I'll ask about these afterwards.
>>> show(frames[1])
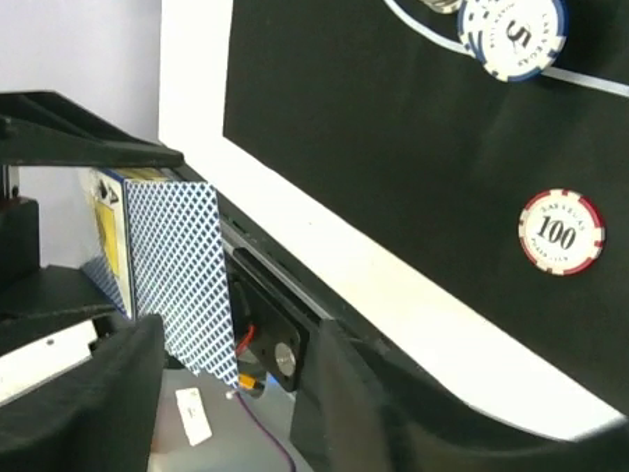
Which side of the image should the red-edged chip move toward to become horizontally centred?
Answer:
left
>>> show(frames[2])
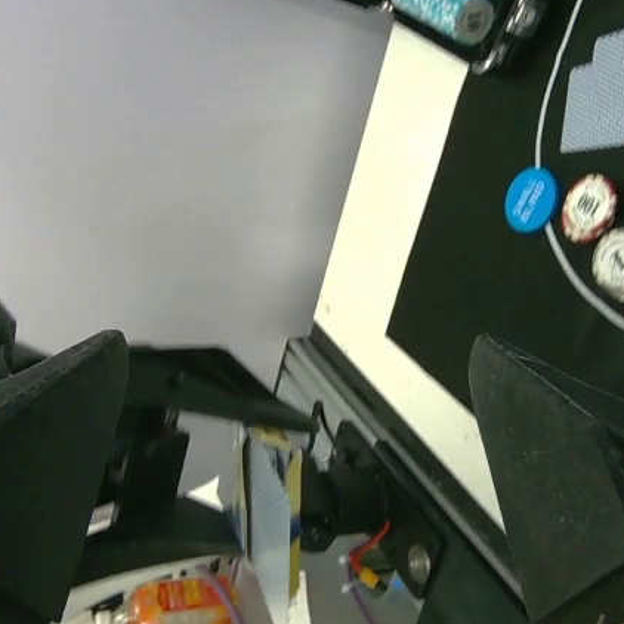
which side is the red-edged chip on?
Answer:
right
